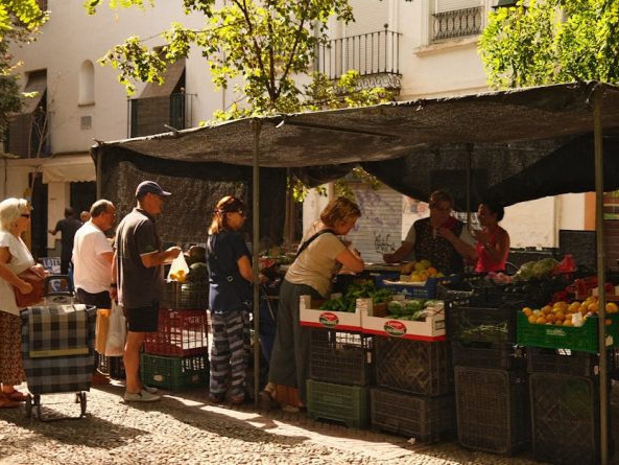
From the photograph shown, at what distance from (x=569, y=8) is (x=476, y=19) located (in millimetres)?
7056

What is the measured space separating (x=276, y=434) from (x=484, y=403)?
1.74m

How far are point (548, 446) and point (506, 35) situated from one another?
6637 mm

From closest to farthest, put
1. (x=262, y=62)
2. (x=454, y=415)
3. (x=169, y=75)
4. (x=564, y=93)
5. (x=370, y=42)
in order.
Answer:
(x=564, y=93), (x=454, y=415), (x=262, y=62), (x=370, y=42), (x=169, y=75)

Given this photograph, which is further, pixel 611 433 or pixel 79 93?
pixel 79 93

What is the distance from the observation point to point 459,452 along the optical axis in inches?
266

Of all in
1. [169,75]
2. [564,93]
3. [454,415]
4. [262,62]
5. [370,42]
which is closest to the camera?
[564,93]

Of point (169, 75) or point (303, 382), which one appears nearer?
point (303, 382)

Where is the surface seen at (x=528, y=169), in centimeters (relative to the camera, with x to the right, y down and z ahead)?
(233, -67, 994)

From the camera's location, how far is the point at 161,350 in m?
9.24

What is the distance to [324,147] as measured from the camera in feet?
32.1

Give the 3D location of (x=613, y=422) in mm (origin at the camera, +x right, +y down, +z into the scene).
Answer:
(2481, 1552, 7605)

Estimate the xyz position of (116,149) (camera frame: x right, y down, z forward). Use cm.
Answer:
(-216, -92, 1057)

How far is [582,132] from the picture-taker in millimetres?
8751

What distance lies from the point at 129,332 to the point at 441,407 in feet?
9.71

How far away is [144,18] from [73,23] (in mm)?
3709

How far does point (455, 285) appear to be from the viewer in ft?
25.2

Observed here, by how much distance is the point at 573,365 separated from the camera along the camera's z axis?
629 centimetres

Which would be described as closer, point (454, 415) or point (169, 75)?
point (454, 415)

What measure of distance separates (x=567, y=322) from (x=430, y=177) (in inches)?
199

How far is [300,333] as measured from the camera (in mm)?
7884

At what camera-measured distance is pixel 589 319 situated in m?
6.14

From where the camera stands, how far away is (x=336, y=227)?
7770 millimetres
